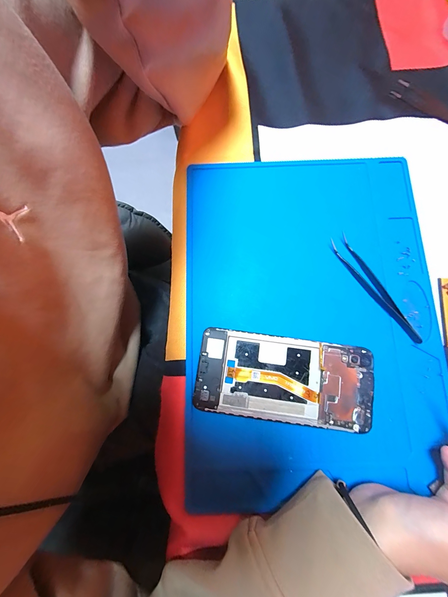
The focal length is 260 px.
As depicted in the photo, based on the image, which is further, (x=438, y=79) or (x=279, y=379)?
(x=438, y=79)

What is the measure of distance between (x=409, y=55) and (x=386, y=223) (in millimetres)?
229

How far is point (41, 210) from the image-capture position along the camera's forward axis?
24.0 cm

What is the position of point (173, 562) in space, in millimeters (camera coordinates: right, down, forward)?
(-39, 206, 195)

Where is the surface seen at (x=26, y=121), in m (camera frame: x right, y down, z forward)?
(-0.145, -0.130, 0.196)

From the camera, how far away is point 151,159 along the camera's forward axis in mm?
1194

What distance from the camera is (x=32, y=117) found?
197 millimetres

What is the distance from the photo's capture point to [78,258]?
288mm

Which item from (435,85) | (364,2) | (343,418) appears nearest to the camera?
(343,418)

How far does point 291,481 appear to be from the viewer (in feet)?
0.675

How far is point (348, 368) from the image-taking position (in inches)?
8.61

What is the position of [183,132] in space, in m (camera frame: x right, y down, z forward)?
(-0.043, -0.179, 0.286)

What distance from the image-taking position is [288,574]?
0.150 m

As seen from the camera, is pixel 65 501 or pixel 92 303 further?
pixel 92 303

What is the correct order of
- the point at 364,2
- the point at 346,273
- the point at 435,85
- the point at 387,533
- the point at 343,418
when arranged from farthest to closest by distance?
the point at 364,2 > the point at 435,85 > the point at 346,273 > the point at 343,418 > the point at 387,533

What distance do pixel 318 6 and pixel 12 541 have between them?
624 mm

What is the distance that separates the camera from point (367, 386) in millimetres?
214

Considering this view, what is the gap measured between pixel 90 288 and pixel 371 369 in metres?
0.310

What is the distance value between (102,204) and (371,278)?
275 millimetres

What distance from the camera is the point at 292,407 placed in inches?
8.52

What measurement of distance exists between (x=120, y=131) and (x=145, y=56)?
100 mm

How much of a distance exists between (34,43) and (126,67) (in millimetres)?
57

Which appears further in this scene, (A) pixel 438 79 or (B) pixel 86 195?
(A) pixel 438 79
